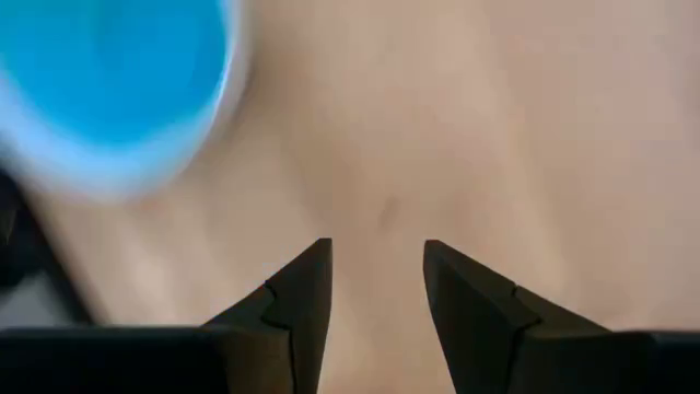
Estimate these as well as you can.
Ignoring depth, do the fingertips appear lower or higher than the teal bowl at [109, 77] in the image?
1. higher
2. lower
2. lower

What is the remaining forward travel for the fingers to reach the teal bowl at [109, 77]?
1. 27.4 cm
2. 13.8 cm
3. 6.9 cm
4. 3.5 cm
2. 13.8 cm

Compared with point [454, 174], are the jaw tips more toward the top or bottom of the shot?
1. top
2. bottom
2. bottom

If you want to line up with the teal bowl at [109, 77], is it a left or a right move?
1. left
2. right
1. left

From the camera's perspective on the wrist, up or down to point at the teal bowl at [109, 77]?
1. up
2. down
1. up

